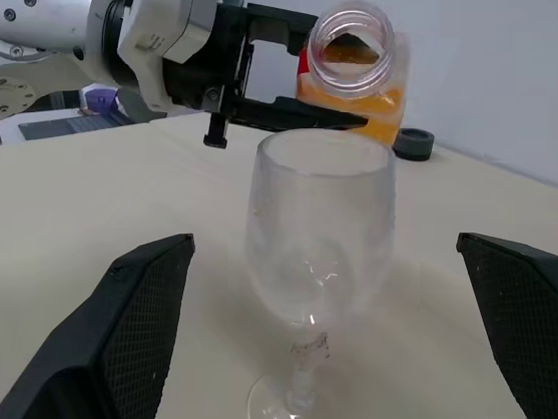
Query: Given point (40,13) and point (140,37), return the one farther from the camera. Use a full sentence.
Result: Out of point (40,13) and point (140,37), the one further from the camera is point (40,13).
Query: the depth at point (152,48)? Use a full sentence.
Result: From the lens, point (152,48) is about 17.0 cm away.
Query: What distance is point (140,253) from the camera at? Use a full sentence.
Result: The z-distance from the camera to point (140,253) is 8.2 cm.
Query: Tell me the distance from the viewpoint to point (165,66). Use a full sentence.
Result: Point (165,66) lies at roughly 19.8 cm from the camera.
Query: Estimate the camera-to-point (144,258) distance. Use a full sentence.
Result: From the lens, point (144,258) is about 7.8 cm away.
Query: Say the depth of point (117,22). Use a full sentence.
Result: The camera is separated from point (117,22) by 20.3 cm.
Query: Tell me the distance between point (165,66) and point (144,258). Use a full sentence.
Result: distance from point (165,66) to point (144,258) is roughly 14.8 cm
